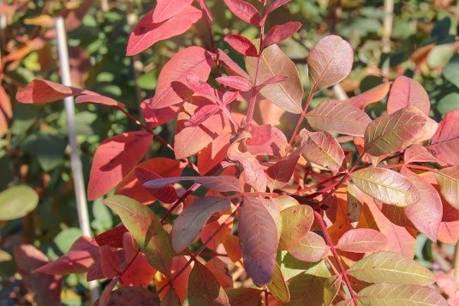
Q: which of the bamboo stake at (73, 141) and the spot at (446, 231) does the camera see from farther away
A: the bamboo stake at (73, 141)
Q: From this vantage point, how far off is the spot at (252, 231)?
A: 19.6 in
Q: I'd like the distance from the camera to the spot at (181, 94).
A: 24.6 in
Q: Could you estimate how far the spot at (62, 189) is from the camera?
A: 43.8 in
Q: Estimate the true distance between the spot at (181, 94) and the bamboo stake at (73, 141).
A: 11.9 in
